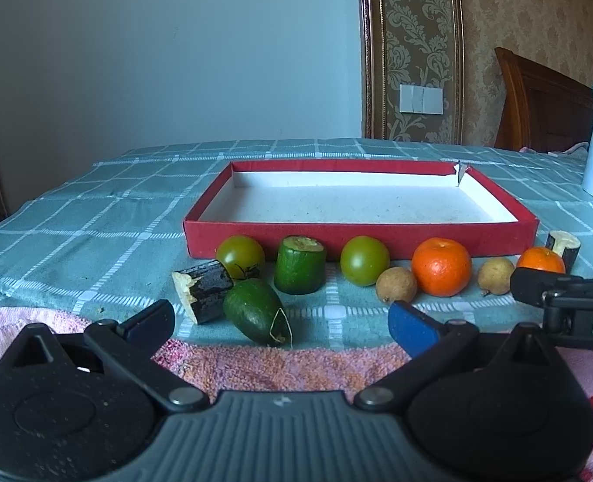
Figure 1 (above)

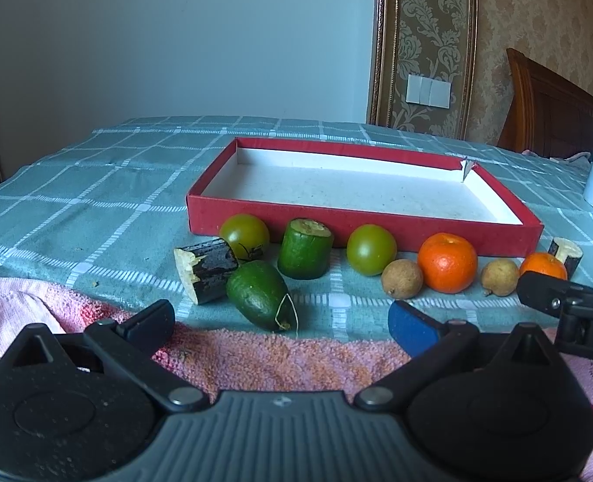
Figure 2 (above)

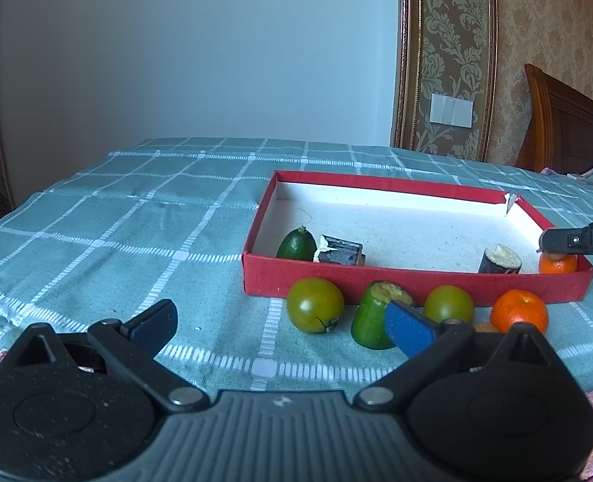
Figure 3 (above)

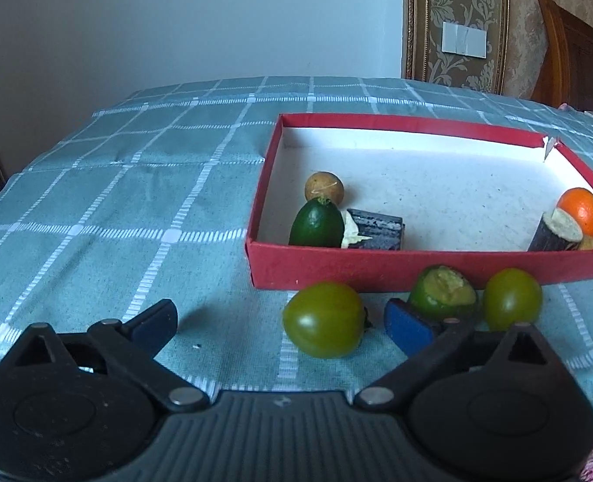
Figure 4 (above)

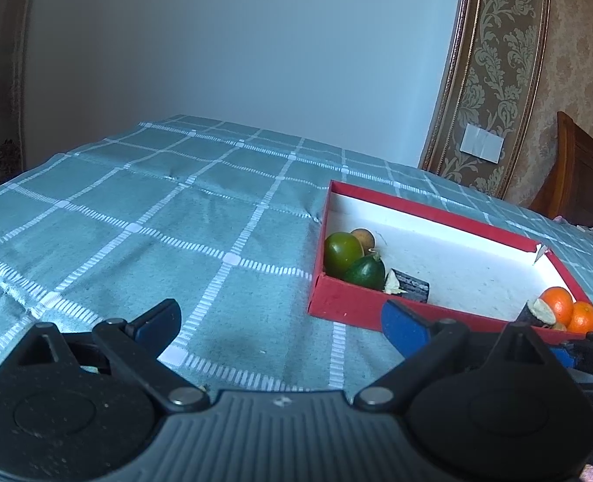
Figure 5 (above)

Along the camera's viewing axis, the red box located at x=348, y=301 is 19 cm out.
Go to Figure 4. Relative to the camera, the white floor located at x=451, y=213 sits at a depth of 22 cm.
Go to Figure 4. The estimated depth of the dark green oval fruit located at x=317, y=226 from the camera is 16 cm.
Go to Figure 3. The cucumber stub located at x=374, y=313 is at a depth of 18 cm.
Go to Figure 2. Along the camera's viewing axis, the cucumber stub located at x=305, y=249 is 20 cm out.
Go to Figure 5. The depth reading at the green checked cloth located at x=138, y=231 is 24 cm.
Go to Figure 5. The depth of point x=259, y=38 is 71 cm.
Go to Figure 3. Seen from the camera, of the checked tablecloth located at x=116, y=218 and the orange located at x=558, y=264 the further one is the checked tablecloth.
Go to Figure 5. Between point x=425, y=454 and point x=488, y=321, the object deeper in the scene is point x=488, y=321.
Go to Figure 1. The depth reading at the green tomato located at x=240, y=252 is 22 cm.
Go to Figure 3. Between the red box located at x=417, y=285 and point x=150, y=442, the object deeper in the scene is the red box located at x=417, y=285.
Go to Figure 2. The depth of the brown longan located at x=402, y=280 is 19 cm.
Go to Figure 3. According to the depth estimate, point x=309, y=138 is 88 cm from the camera.
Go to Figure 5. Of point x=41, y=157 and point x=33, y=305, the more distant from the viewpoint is point x=41, y=157.
